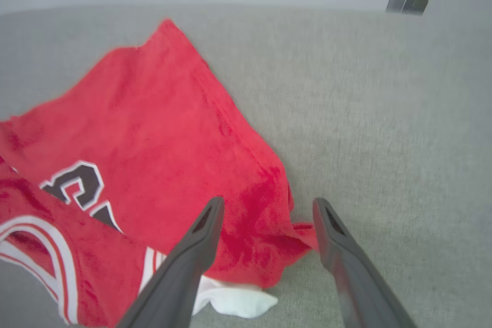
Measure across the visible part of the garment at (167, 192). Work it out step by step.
True span ≈ 25.8 cm
Endpoints: (26, 269), (263, 140)
Apparent span = sqrt((263 - 26)^2 + (269 - 140)^2) = 270 px
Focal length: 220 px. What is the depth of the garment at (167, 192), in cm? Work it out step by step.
Depth = focal length * true span / apparent span = 220 * 25.8 / 270 = 21.0 cm
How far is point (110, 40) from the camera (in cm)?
28.8
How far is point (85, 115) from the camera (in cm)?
23.6
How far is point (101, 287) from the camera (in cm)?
18.6
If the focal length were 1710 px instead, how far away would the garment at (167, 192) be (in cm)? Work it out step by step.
Depth = focal length * true span / apparent span = 1710 * 25.8 / 270 = 163.4 cm
